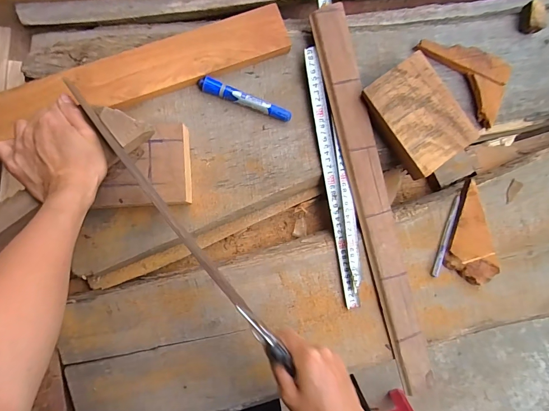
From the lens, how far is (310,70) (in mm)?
504

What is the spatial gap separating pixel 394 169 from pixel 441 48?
18.9cm

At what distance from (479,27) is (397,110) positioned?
0.215m

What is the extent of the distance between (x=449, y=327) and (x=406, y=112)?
341 mm

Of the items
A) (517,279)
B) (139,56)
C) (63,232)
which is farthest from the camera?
(517,279)

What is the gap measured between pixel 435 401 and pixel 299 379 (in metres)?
1.118

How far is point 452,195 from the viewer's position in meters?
0.523

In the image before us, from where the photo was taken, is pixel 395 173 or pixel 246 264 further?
pixel 395 173

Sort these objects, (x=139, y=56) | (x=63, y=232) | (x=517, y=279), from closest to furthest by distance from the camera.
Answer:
(x=63, y=232), (x=139, y=56), (x=517, y=279)

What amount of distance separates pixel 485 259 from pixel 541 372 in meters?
1.067

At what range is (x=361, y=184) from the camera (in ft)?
1.639

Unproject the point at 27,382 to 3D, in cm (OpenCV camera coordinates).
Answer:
(-15.5, 11.1, 20.8)

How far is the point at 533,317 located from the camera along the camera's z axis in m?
0.533

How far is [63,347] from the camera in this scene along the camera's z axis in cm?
47.1

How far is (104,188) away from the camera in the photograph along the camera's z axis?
43.6 cm

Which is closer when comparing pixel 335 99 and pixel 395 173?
pixel 335 99

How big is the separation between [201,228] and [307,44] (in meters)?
0.316

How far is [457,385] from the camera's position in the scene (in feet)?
3.824

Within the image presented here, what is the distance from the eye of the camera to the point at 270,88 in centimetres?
51.4

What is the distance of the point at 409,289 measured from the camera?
0.509m

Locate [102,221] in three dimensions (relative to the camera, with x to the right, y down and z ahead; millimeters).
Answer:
(-238, 23, 472)

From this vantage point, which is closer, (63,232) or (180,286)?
(63,232)

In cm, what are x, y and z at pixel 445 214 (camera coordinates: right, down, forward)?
(26.5, 1.5, 52.0)
